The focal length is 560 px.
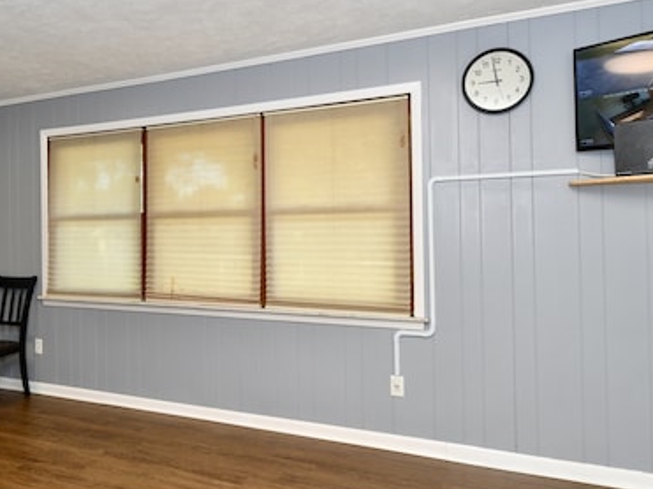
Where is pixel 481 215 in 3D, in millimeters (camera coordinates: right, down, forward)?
(812, -157, 3220)

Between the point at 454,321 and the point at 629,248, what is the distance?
2.91 feet

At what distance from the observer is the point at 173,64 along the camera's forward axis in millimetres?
3586

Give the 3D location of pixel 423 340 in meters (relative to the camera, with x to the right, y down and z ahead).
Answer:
(0.52, 0.54, 3.31)

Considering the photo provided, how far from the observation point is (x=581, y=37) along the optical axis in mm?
3052

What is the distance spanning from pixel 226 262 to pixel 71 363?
1.55 meters

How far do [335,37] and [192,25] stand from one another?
83 cm

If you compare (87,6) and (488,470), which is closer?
(87,6)

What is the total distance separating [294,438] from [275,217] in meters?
1.38

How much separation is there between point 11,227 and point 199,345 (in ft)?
6.44

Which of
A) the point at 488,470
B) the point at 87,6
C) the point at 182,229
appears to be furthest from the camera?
the point at 182,229

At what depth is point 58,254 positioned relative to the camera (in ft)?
13.7

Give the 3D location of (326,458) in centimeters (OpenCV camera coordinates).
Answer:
(-1, 120, 321)

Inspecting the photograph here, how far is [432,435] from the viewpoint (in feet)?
10.8

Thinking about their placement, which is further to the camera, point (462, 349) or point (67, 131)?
point (67, 131)

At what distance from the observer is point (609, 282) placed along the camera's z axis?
9.95ft

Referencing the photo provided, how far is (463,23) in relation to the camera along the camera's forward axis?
10.4ft

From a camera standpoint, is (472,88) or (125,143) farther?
(125,143)

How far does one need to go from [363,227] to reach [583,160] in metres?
1.16

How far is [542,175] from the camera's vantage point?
3114 millimetres

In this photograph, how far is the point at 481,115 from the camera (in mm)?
3213

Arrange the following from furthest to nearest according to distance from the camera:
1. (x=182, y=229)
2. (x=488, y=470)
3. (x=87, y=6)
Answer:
(x=182, y=229)
(x=488, y=470)
(x=87, y=6)

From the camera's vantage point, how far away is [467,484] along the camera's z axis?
2.97 metres
